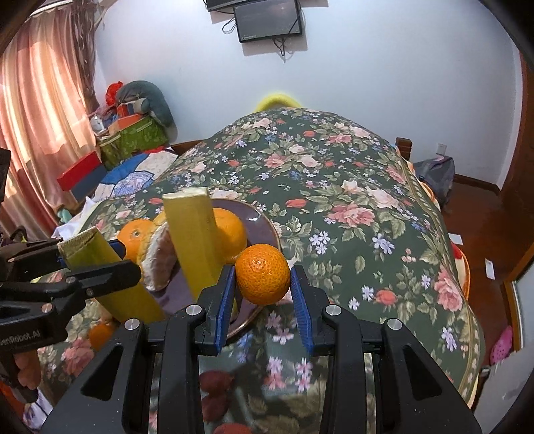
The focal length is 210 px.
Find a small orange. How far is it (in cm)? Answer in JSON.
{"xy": [262, 277], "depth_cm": 10.6}
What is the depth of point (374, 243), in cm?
19.9
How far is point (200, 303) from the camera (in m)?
0.082
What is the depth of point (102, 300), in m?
0.104
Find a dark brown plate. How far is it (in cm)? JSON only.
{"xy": [264, 217], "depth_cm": 22.3}
